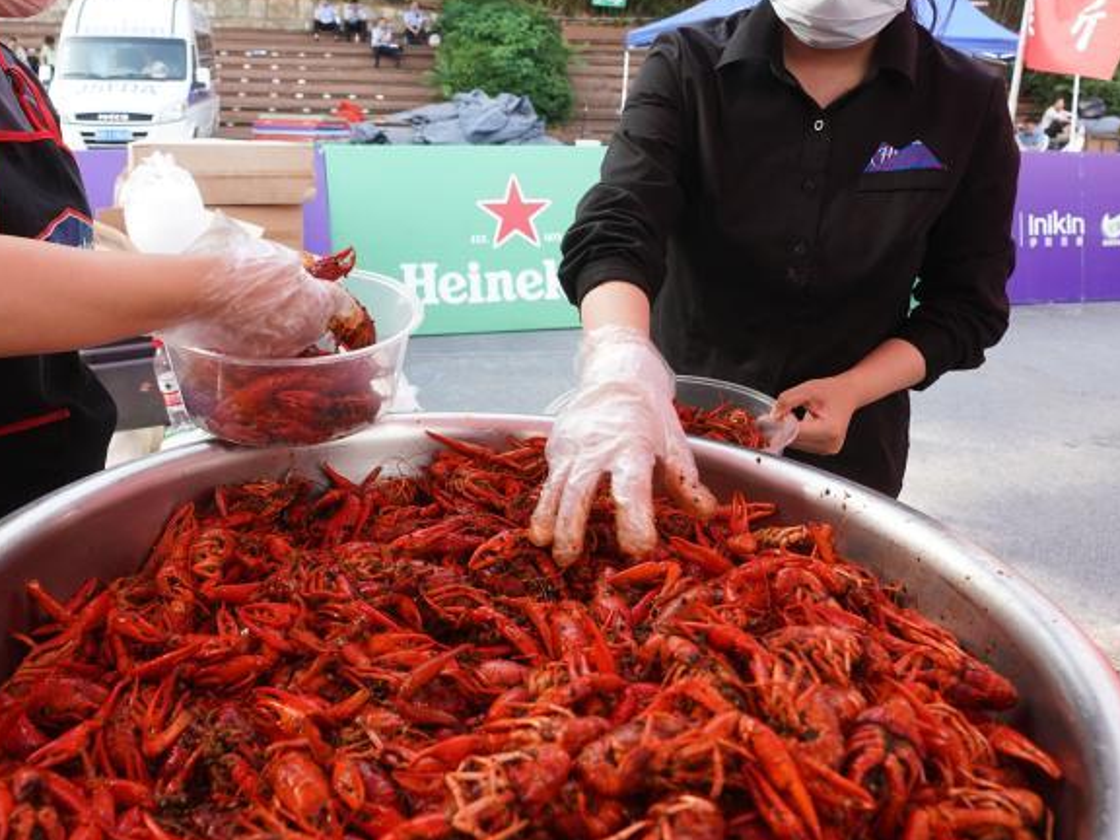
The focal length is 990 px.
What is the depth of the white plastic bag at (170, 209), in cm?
190.5
